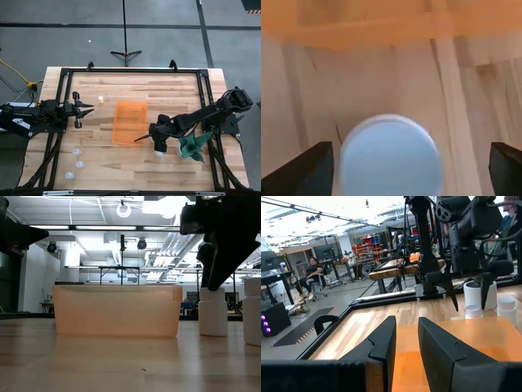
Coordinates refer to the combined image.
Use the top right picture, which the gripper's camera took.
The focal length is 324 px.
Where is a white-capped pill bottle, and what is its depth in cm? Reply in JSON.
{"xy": [392, 171], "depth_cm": 11.0}
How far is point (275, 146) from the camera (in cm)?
17.9
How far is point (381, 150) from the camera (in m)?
0.108
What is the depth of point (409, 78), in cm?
18.2
